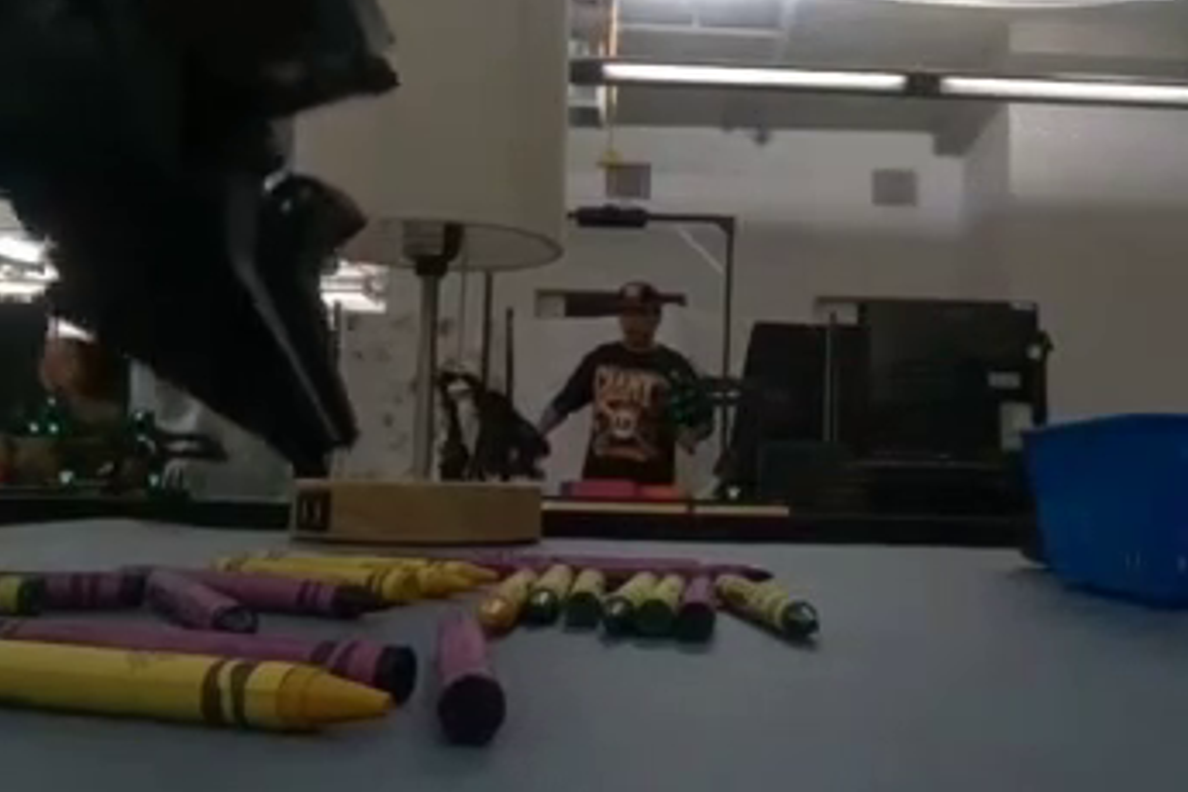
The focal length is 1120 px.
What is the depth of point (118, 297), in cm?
29.6
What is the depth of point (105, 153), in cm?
29.3
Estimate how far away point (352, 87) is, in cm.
34.4
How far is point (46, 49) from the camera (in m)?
0.236
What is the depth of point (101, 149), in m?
0.292
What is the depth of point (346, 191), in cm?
40.1
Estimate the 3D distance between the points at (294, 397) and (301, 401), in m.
0.002
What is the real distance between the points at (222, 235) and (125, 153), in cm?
3.0
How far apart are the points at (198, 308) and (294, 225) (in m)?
0.052
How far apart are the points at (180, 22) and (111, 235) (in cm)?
6.4
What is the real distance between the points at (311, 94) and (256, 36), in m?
0.039
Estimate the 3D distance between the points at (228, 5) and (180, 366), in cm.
9.8
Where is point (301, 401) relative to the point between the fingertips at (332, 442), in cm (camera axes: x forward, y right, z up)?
-1.7, -0.3, 1.2
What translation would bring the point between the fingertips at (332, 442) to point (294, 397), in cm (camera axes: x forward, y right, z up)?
-1.8, -0.4, 1.3
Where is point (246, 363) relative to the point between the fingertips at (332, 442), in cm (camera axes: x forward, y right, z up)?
-2.1, -1.6, 2.3
